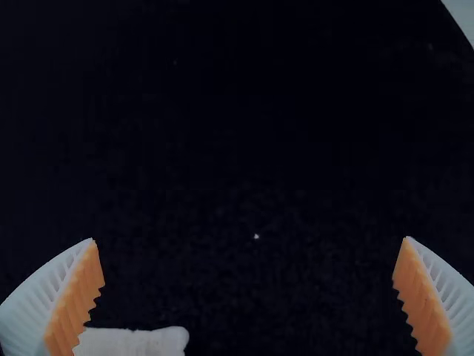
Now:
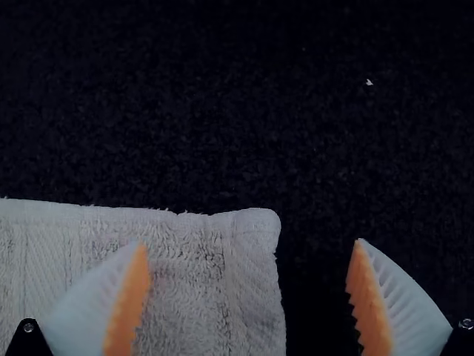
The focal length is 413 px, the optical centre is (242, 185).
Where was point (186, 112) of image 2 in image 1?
[136, 271]
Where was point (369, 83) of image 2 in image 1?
[256, 237]
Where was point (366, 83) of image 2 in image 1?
[254, 237]
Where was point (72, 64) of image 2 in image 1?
[64, 237]
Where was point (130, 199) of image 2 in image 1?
[107, 323]
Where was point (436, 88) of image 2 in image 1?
[313, 229]
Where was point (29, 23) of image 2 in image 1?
[31, 202]
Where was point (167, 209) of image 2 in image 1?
[128, 328]
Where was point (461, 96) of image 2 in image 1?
[337, 230]
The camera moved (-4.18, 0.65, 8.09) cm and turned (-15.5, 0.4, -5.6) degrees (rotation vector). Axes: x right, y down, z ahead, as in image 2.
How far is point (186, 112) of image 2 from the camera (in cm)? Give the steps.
Match in image 1: (136, 271)
Lens distortion: too large to triangulate
Estimated depth ≈ 13.4 cm
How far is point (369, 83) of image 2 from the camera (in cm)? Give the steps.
Match in image 1: (256, 237)
Lens distortion: too large to triangulate
Estimated depth ≈ 14.5 cm
